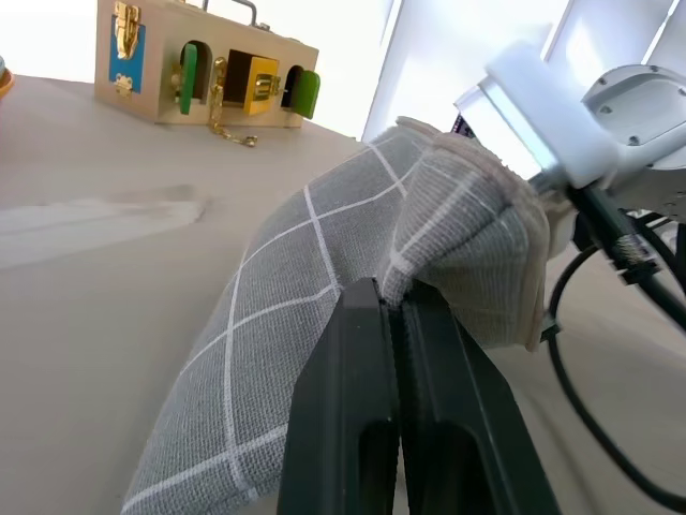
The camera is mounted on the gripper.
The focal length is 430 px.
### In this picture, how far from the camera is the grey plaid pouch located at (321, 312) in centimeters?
Roughly 11.0 centimeters.

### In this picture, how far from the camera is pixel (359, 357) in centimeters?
Roughly 6.5 centimeters.

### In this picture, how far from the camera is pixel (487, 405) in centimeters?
Roughly 6.2 centimeters.

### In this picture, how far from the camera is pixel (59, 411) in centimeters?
Roughly 14.3 centimeters.

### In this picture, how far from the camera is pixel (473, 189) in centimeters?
Roughly 7.8 centimeters.

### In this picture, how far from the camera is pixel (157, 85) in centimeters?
Roughly 43.6 centimeters.

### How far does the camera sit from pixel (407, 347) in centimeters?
Roughly 7.1 centimeters.

